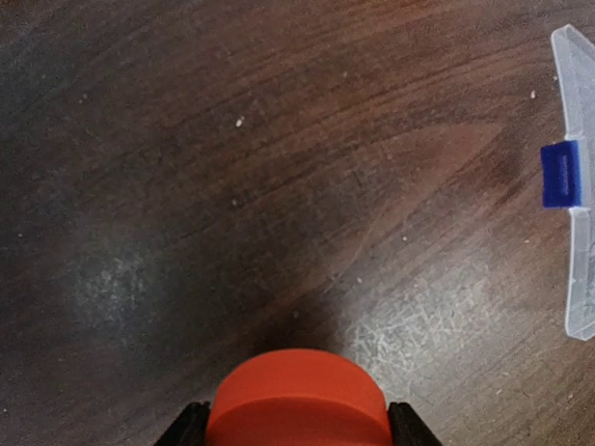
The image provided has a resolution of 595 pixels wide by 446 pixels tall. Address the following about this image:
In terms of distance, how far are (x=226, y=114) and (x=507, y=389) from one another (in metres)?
0.170

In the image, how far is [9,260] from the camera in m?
0.113

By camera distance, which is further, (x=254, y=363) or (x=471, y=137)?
(x=471, y=137)

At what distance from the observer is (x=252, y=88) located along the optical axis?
0.119 m

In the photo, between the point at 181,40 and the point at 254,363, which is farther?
the point at 181,40

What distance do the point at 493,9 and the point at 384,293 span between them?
140 mm

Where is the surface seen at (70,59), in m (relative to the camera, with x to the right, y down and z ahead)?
(-0.093, -0.069, 0.113)

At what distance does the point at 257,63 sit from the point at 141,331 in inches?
4.26

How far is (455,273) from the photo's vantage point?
0.127 metres

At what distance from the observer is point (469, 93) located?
0.126 m

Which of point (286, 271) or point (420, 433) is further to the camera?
point (286, 271)

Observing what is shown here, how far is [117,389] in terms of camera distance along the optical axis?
117mm

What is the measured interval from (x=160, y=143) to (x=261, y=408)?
3.70 inches

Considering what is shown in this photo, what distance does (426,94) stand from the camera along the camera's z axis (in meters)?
0.124

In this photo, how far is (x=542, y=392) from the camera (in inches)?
5.23

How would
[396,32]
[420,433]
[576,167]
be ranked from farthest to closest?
[396,32]
[576,167]
[420,433]

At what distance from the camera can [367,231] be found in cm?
12.4

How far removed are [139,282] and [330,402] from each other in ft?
0.273

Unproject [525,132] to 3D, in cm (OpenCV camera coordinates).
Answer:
(10.0, -4.1, 12.8)

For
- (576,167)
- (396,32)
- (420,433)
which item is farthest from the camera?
(396,32)

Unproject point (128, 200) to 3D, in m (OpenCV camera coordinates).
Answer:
(-0.061, -0.009, 0.117)

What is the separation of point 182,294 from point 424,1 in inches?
6.07

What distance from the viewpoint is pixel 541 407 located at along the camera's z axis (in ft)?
0.437
